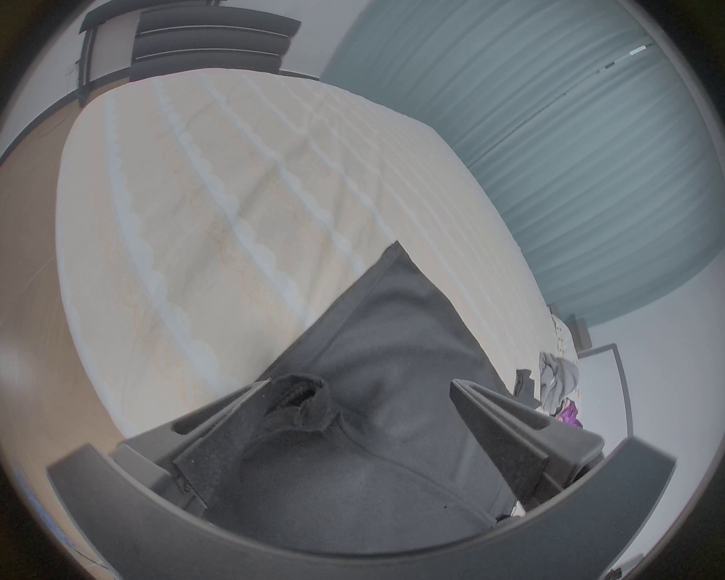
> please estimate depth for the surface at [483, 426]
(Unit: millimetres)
60 millimetres
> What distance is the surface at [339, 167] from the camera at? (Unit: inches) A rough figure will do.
9 inches
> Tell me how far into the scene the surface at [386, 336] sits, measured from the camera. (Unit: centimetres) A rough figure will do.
17 centimetres
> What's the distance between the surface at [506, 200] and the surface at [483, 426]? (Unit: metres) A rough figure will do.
1.62 metres
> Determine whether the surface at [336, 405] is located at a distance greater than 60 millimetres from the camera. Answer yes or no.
Yes
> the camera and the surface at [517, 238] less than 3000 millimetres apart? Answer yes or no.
Yes
